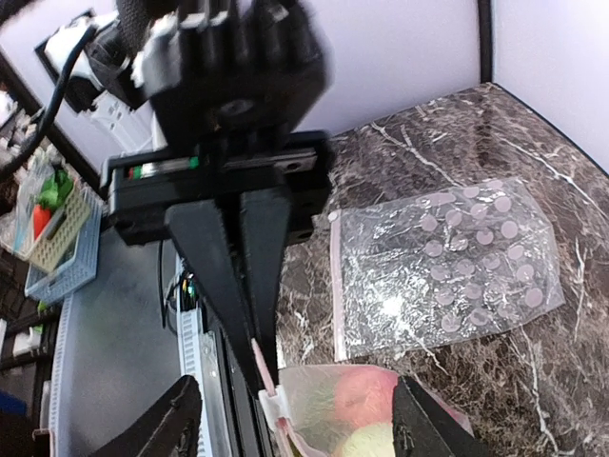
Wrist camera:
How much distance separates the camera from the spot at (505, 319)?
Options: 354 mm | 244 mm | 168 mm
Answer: 354 mm
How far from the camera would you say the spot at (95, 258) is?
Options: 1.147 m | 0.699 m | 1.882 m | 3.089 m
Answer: 0.699 m
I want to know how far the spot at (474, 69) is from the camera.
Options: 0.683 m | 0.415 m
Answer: 0.683 m
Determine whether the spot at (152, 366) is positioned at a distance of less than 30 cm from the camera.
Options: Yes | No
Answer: No
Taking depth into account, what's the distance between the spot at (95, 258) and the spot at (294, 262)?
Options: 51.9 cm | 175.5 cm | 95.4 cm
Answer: 51.9 cm
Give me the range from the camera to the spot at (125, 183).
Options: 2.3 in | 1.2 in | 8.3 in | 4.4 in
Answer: 4.4 in
